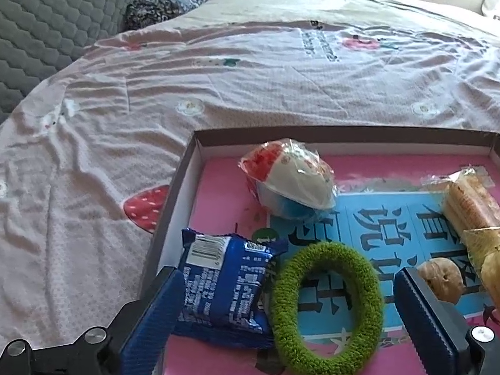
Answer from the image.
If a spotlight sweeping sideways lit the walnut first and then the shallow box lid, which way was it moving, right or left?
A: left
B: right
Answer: A: left
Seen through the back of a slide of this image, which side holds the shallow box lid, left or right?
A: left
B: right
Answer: A: left
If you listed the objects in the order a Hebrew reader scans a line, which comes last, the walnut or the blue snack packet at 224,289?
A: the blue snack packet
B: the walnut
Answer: A: the blue snack packet
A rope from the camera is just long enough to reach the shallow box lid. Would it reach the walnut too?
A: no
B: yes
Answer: B: yes
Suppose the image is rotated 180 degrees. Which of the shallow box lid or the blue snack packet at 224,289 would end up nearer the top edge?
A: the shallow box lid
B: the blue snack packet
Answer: B: the blue snack packet
